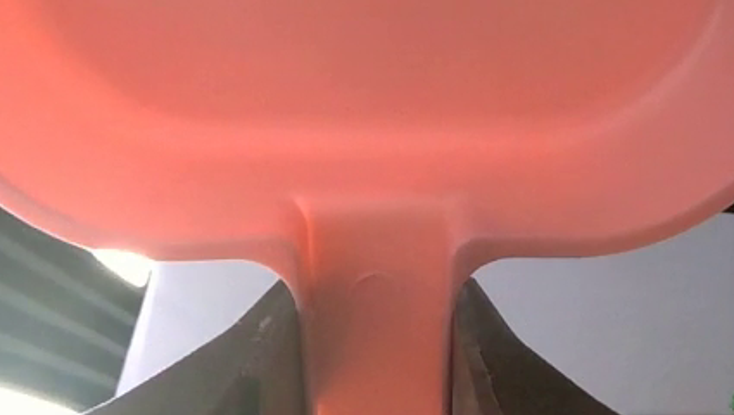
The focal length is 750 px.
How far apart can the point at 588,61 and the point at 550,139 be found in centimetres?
1.5

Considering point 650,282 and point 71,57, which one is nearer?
point 71,57

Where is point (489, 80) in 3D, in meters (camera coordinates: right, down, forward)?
(0.021, -0.022, 0.127)

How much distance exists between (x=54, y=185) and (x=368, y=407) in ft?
0.197

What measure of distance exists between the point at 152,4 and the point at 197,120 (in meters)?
0.020

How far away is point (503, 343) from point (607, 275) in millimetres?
1020

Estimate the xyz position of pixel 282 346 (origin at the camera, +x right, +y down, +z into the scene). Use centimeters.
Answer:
(-1.1, 1.8, 10.1)

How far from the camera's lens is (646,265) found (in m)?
1.059

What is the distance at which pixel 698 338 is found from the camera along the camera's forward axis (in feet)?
3.321

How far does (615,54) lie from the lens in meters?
0.124

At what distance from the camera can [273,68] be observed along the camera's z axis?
5.01 inches

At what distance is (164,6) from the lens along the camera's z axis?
0.123 meters

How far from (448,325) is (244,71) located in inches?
2.13

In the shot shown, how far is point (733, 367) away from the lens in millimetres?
990

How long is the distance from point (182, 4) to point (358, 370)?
0.215ft

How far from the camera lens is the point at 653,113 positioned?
0.125 meters

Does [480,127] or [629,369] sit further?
[629,369]

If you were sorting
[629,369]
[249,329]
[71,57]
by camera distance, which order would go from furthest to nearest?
[629,369] > [71,57] > [249,329]

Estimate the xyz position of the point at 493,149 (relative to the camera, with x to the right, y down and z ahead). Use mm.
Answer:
(22, -10, 130)

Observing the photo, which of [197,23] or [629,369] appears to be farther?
[629,369]

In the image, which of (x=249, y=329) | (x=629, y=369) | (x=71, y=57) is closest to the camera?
(x=249, y=329)

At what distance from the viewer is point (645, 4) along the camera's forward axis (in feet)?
0.395

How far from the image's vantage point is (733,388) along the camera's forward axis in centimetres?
98.0
